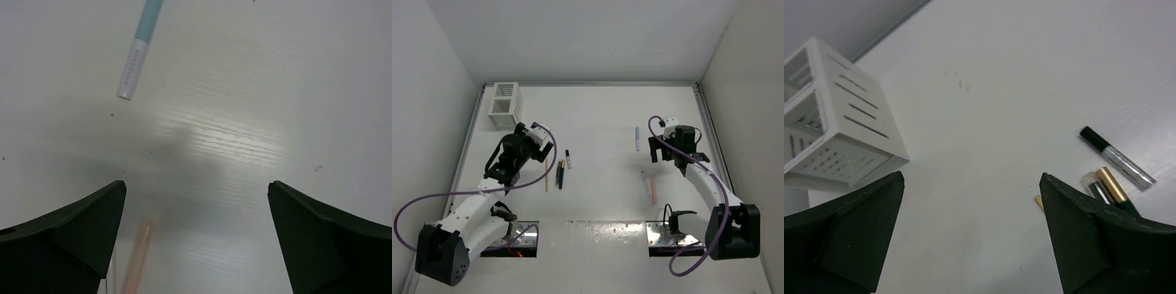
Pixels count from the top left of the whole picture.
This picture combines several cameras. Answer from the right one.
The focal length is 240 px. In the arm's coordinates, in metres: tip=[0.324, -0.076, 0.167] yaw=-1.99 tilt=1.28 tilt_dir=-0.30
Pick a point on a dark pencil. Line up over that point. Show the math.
Dark pencil: pixel (1111, 188)
Where the gripper would land: (1028, 209)
Gap right in the image: about 0.091 m
Gap up in the image: about 0.014 m
Image right, in the arm's axes = (cos(yaw), sin(yaw)) = (cos(-1.99), sin(-1.99)) = (-0.407, -0.913)
Image up, in the arm's axes = (-sin(yaw), cos(yaw)) = (0.913, -0.407)
Move = gap right * image right + gap up * image up = 0.091 * (-0.407, -0.913) + 0.014 * (0.913, -0.407) = (-0.024, -0.089) m
Target = tip + move = (0.324, -0.076) + (-0.024, -0.089) = (0.300, -0.165) m
Length of the move = sqrt((-0.024)^2 + (-0.089)^2) = 0.092 m
Lined up already (within 0.02 m)? 0.092 >= 0.02, so no
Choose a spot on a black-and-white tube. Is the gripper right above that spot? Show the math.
Black-and-white tube: pixel (1117, 158)
Where the gripper would land: (1028, 209)
Gap right in the image: about 0.104 m
Gap up in the image: about 0.046 m
Image right, in the arm's axes = (cos(yaw), sin(yaw)) = (cos(-1.99), sin(-1.99)) = (-0.407, -0.913)
Image up, in the arm's axes = (-sin(yaw), cos(yaw)) = (0.913, -0.407)
Move = gap right * image right + gap up * image up = 0.104 * (-0.407, -0.913) + 0.046 * (0.913, -0.407) = (0.000, -0.114) m
Target = tip + move = (0.324, -0.076) + (0.000, -0.114) = (0.324, -0.190) m
Length of the move = sqrt(0.000^2 + (-0.114)^2) = 0.114 m
Lined up (within 0.02 m)? 0.114 >= 0.02, so no
